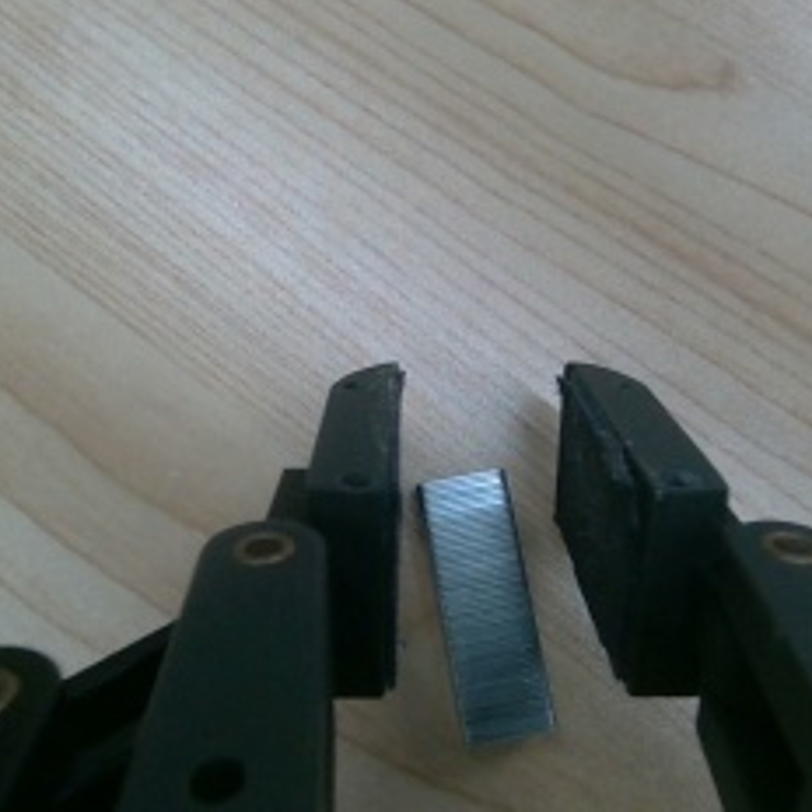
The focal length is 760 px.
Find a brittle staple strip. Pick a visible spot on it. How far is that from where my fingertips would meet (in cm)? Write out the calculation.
Where the fingertips would meet: at (482, 435), depth ≈ 11.2 cm
Brittle staple strip: at (481, 607), depth ≈ 10.4 cm
Forward = object depth - fingertip depth = 10.4 - 11.2 = -0.8 cm
Right of the fingertips ≈ -0.1 cm
Down from the fingertips ≈ 2.3 cm
Straight-line distance = √(forward² + right² + down²) = √((-0.8)² + (-0.1)² + 2.3²) = 2.4 cm
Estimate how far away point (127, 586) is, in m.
0.111
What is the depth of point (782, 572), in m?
0.065
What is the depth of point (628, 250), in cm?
12.3
